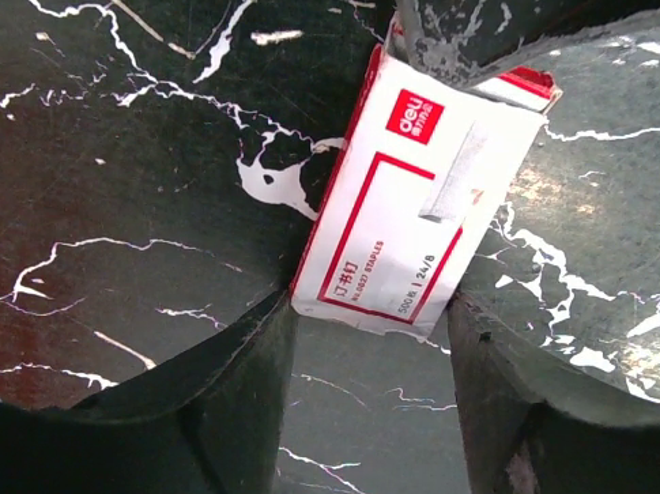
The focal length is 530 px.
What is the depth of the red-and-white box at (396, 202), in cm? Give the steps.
Real span ≈ 3.8 cm
Edge pixels: (332, 176), (480, 238)
Span in pixels = √((480 − 332)² + (238 − 176)²) = 160 px
Distance from the camera = focal length × real span / span in pixels = 530 × 3.8 / 160 = 12.6 cm
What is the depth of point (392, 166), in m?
0.12
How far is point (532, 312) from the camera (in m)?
0.15
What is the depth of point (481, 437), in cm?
10.5
